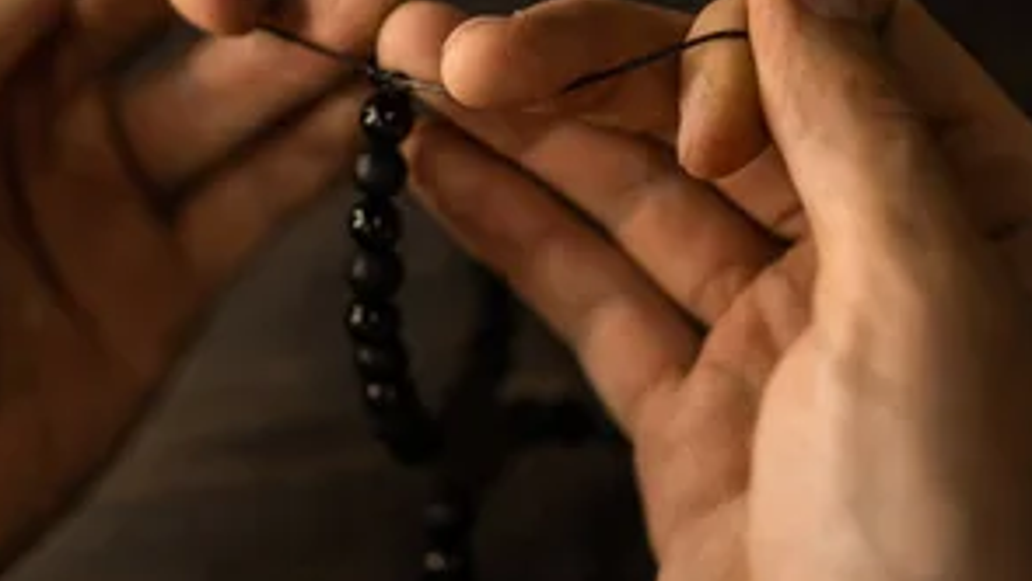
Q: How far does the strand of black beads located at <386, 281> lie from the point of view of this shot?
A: Around 55.8 cm
